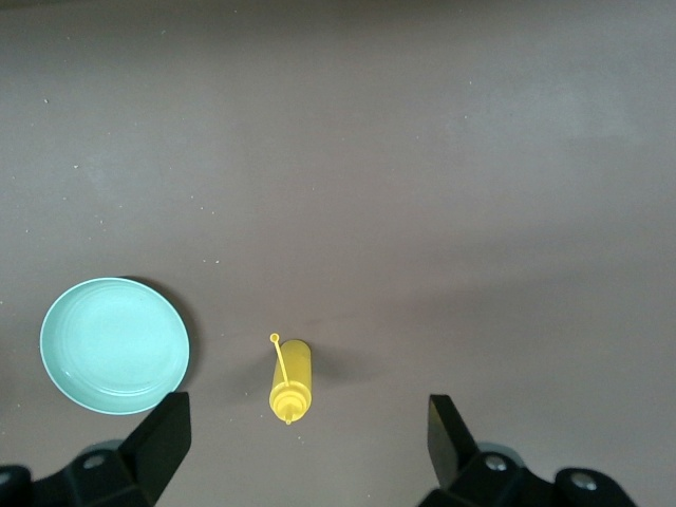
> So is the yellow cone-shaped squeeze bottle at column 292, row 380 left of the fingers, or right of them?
left
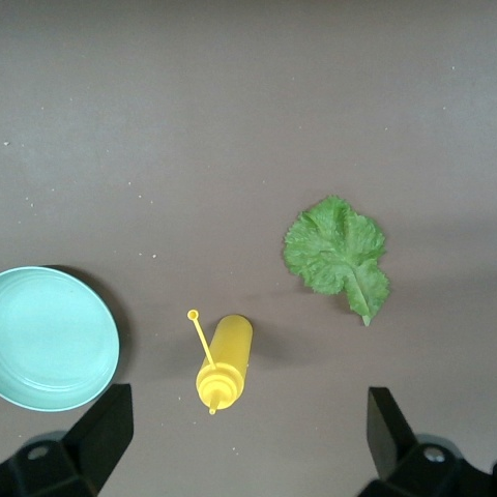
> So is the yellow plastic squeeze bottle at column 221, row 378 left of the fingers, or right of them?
left
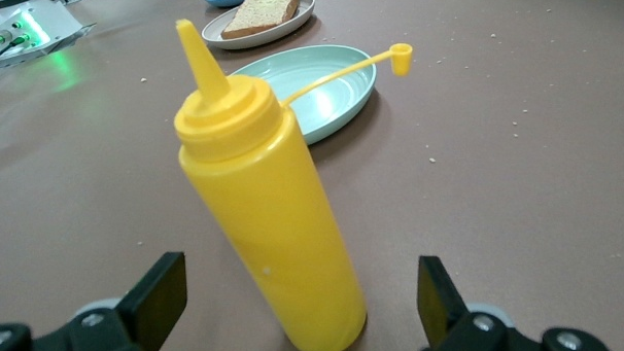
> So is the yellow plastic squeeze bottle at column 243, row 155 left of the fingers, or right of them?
left
